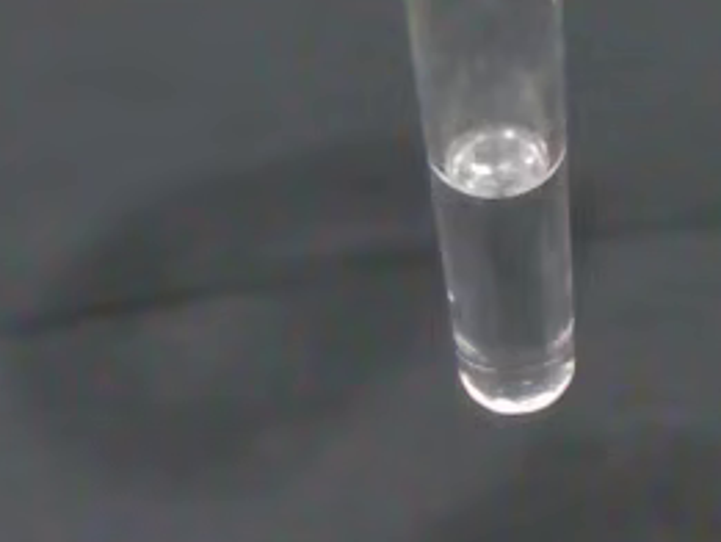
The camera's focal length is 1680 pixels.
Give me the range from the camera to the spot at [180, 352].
roughly 52.2 centimetres

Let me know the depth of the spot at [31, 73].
roughly 63.0 centimetres

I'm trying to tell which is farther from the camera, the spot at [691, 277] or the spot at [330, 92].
the spot at [330, 92]

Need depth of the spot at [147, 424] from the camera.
roughly 50.4 centimetres

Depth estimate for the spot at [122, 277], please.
roughly 54.9 centimetres

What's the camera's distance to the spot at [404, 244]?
roughly 54.1 centimetres

